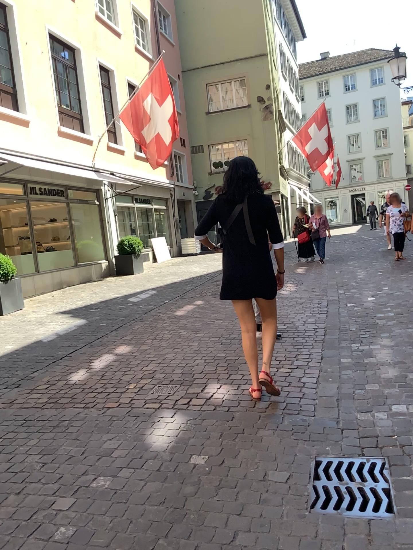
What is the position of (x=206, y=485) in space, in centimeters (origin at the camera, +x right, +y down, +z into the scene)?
(0, 106, 229)

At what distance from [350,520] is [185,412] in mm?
1432

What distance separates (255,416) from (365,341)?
6.10ft

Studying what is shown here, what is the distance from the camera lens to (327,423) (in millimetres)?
2889

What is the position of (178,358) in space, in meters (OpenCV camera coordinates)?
(-0.28, 0.84, 4.49)

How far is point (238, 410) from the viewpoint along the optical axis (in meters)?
3.16

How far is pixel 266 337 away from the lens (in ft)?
10.9

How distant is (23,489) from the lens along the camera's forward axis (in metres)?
2.37

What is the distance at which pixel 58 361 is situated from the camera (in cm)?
488

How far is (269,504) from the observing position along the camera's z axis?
2107 millimetres

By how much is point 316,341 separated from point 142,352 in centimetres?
181

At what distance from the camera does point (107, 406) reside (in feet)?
11.2

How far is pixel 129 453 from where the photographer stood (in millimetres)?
2660

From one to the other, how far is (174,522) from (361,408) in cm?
156

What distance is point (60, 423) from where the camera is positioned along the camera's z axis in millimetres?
3180

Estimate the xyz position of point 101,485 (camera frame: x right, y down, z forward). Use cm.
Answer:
(-54, 109, 235)

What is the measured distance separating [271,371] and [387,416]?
3.89ft
